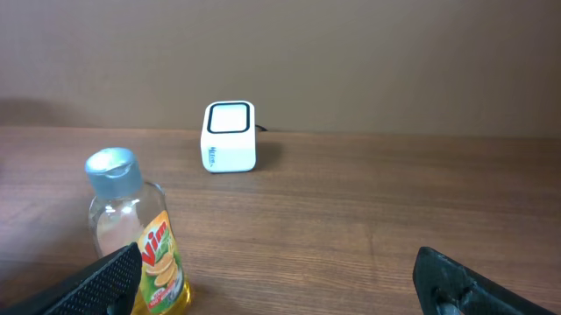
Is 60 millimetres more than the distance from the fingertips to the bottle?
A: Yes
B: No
B
